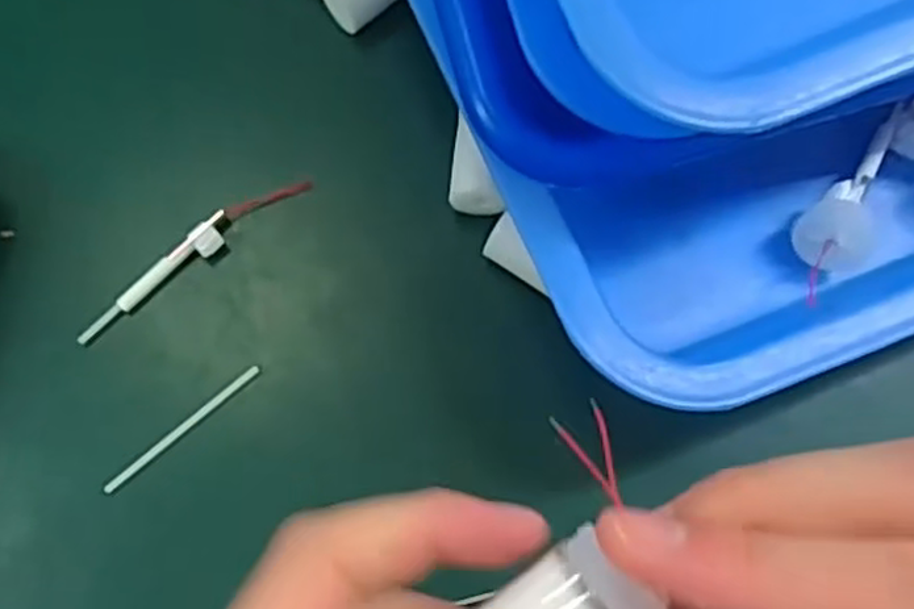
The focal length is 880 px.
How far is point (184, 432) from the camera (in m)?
0.274
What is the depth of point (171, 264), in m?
0.278
